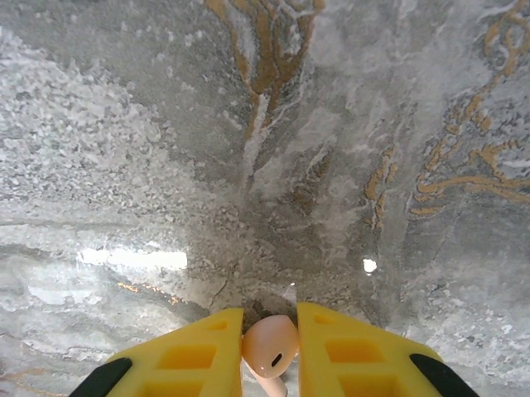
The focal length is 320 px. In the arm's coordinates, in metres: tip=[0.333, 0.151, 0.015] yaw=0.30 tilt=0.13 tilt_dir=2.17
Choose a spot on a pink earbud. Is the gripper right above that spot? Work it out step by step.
Pink earbud: pixel (271, 339)
Where the gripper would land: (270, 320)
Gap right in the image ~ 0.000 m
Gap up in the image ~ 0.001 m
Image right, in the arm's axes = (cos(yaw), sin(yaw)) = (cos(0.30), sin(0.30)) = (0.955, 0.296)
Image up, in the arm's axes = (-sin(yaw), cos(yaw)) = (-0.296, 0.955)
Move = gap right * image right + gap up * image up = 0.000 * (0.955, 0.296) + 0.001 * (-0.296, 0.955) = (0.000, 0.001) m
Goal = tip + move = (0.333, 0.151) + (0.000, 0.001) = (0.333, 0.152) m
Distance to move = sqrt(0.000**2 + 0.001**2) = 0.001 m
Lined up (within 0.02 m)? 0.001 < 0.02, so yes
